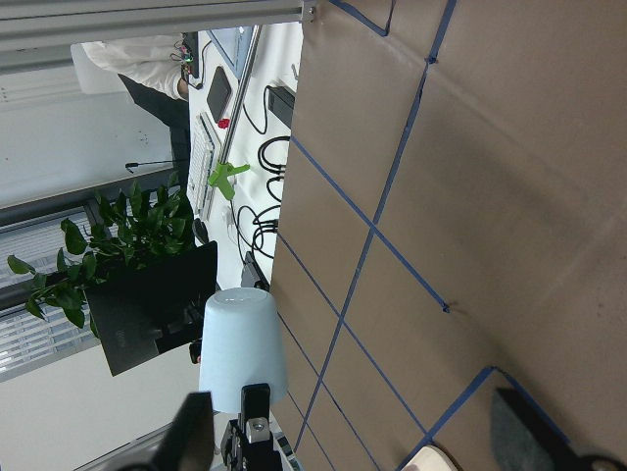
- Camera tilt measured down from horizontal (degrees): 27 deg
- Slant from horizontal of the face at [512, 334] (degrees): 0 deg
